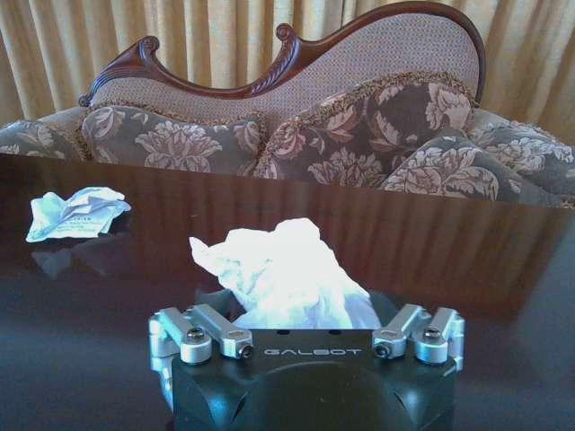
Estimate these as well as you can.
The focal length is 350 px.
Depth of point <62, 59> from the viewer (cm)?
Around 201.6 cm
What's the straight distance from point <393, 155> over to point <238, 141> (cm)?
Around 57.7 cm
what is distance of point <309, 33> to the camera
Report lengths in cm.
Around 179.0 cm
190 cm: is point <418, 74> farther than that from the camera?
Nope
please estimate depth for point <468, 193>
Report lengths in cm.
Around 80.6 cm
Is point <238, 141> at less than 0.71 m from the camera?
Nope
